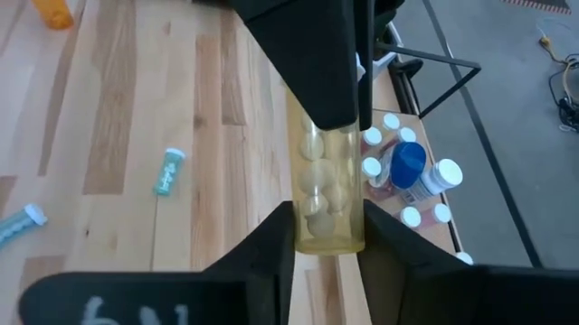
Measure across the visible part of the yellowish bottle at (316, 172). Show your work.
Actual size ≈ 2.3 cm
Opposite edges: (291, 174), (360, 170)
Size in the image = √((360 - 291)² + (174 - 170)²) = 69 px
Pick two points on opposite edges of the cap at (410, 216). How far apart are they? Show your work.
Actual size ≈ 2.9 cm
Opposite edges: (403, 209), (419, 225)
Size in the image = √((419 - 403)² + (225 - 209)²) = 23 px
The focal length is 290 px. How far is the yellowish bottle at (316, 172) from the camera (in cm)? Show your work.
Depth = focal length × actual size / size in the image = 290 × 2.3 / 69 = 9.7 cm
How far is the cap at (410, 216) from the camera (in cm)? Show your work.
Depth = focal length × actual size / size in the image = 290 × 2.9 / 23 = 36.6 cm
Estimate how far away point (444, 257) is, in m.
0.064
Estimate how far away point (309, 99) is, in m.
0.085
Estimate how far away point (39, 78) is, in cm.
41.7
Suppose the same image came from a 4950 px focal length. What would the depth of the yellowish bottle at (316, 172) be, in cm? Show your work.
Depth = focal length × actual size / size in the image = 4950 × 2.3 / 69 = 165.0 cm
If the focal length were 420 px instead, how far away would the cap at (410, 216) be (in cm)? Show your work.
Depth = focal length × actual size / size in the image = 420 × 2.9 / 23 = 53.0 cm
